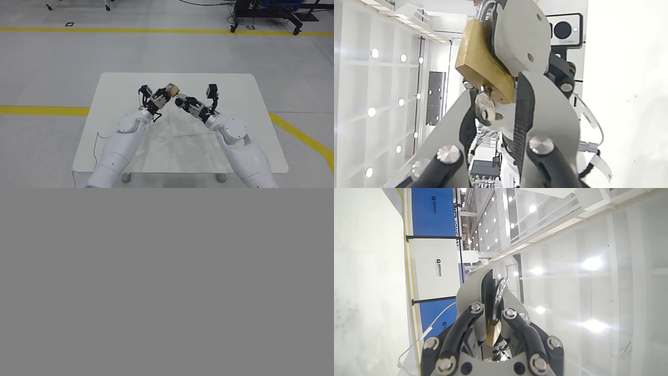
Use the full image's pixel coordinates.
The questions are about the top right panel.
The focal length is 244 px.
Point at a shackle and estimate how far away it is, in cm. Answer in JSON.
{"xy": [486, 8], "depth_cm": 16.8}
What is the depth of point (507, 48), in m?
0.161
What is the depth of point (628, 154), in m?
0.398
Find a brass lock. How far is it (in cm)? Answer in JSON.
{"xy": [481, 64], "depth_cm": 15.5}
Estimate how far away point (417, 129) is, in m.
7.476
